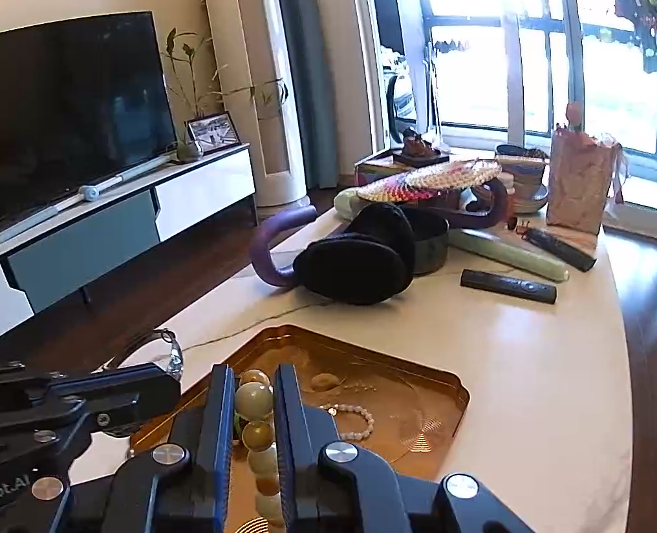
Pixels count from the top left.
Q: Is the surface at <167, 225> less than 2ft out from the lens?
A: no
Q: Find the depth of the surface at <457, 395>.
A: 1.2ft
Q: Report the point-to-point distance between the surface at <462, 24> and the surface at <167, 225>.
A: 10.0ft
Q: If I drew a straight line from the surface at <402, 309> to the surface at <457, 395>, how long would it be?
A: 0.6ft
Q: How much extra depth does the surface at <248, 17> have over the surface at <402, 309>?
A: 3.5ft
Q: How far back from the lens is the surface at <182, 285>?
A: 4.8ft
